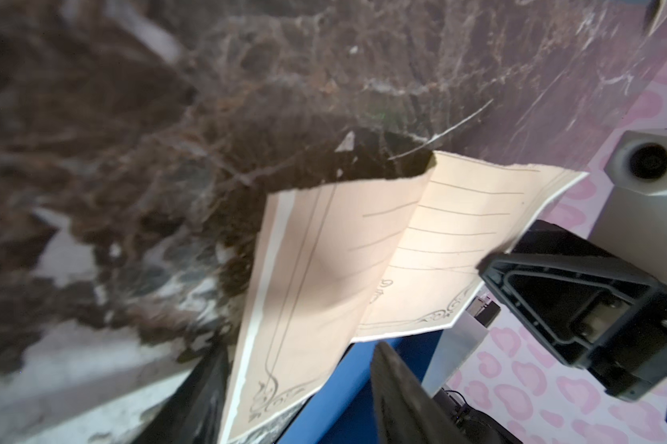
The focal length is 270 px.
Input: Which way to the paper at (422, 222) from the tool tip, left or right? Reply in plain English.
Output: Horizontally, the paper at (422, 222) is offset from the gripper to the right.
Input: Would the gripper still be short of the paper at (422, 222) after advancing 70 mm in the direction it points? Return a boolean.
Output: false
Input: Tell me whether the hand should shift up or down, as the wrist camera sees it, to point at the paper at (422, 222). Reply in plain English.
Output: For pointing at the paper at (422, 222), the required shift in the wrist image is up.
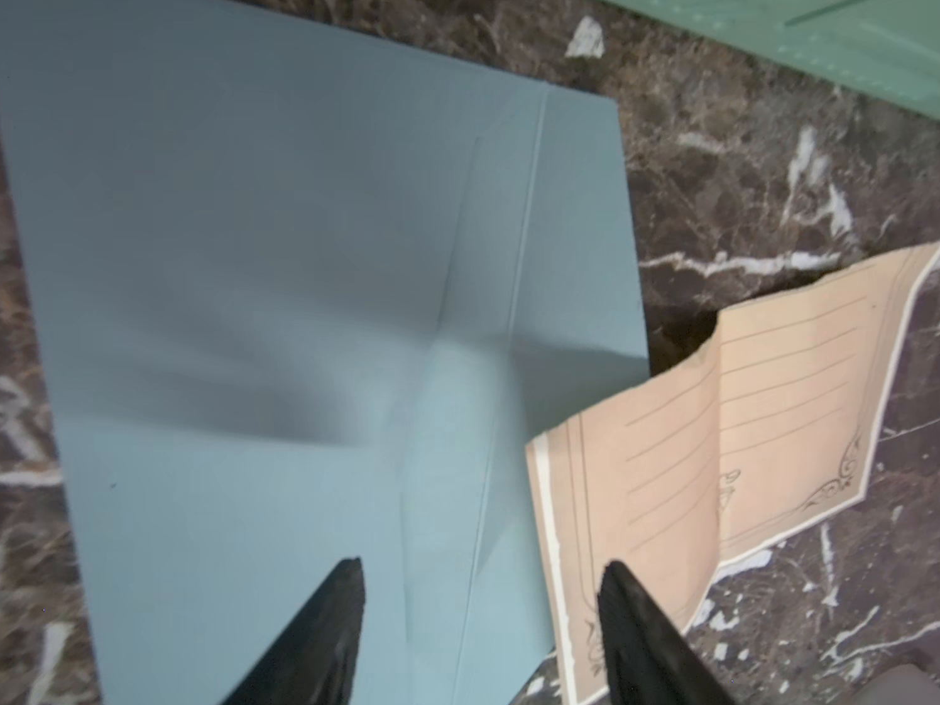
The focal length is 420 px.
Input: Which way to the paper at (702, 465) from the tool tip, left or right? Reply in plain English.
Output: Horizontally, the paper at (702, 465) is offset from the gripper to the right.
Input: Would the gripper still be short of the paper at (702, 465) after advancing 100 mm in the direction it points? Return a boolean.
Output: false
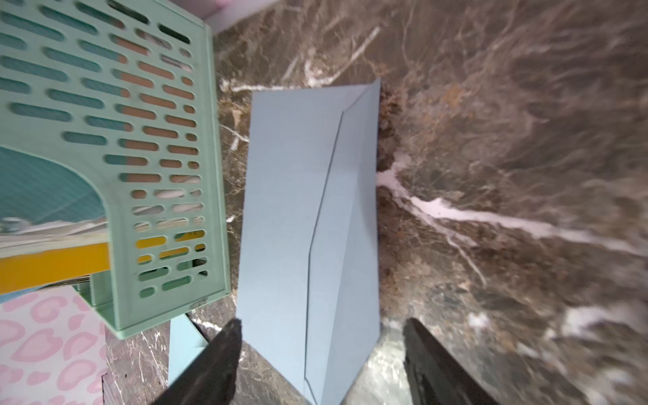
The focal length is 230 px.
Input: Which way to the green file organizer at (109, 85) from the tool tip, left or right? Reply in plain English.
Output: Horizontally, the green file organizer at (109, 85) is offset from the gripper to the left.
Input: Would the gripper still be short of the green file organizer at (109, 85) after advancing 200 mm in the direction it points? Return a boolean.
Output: false
